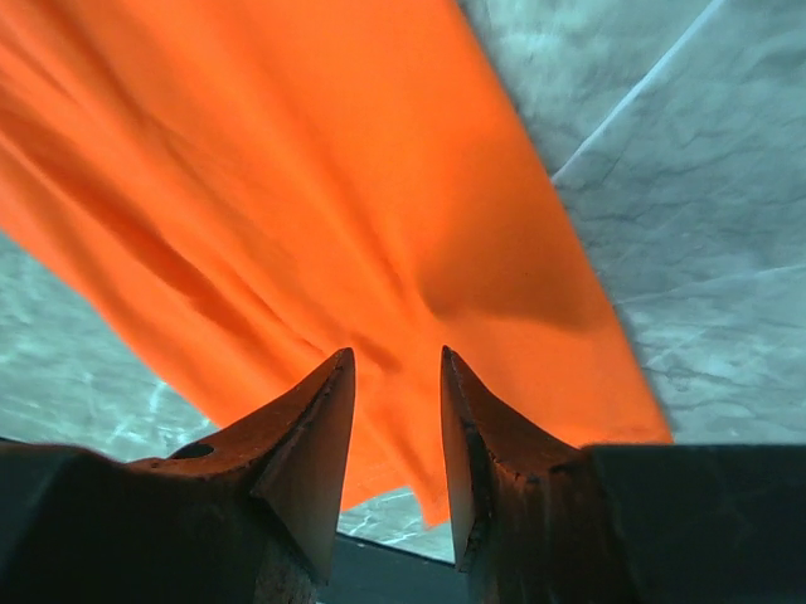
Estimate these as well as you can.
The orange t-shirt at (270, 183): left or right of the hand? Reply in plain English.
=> That's left.
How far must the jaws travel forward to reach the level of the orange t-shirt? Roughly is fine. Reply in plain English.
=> About 2 in, forward only.
